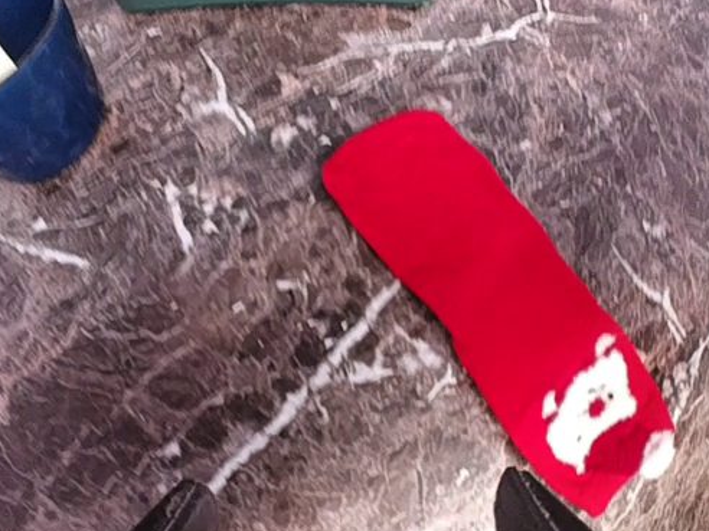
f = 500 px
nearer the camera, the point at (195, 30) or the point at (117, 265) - The point at (117, 265)
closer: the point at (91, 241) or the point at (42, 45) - The point at (42, 45)
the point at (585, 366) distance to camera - 8.8 inches
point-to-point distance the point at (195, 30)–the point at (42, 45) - 4.9 inches
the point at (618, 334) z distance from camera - 9.0 inches
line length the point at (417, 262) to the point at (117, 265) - 5.8 inches
